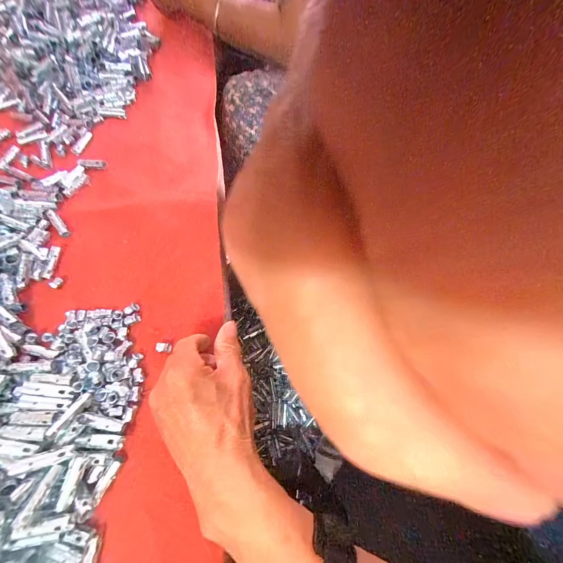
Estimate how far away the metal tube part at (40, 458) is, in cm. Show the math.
Edges: (6, 472), (74, 450)
True size ≈ 5.8 cm
Size in the image = √((74 - 6)² + (472 - 450)²) = 71 px
Focal length ≈ 250 px
Distance from the camera = focal length × true size / size in the image = 250 × 5.8 / 71 = 20.4 cm
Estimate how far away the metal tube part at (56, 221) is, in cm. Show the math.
Edges: (47, 210), (67, 236)
True size ≈ 4.2 cm
Size in the image = √((67 - 47)² + (236 - 210)²) = 33 px
Distance from the camera = focal length × true size / size in the image = 250 × 4.2 / 33 = 31.8 cm
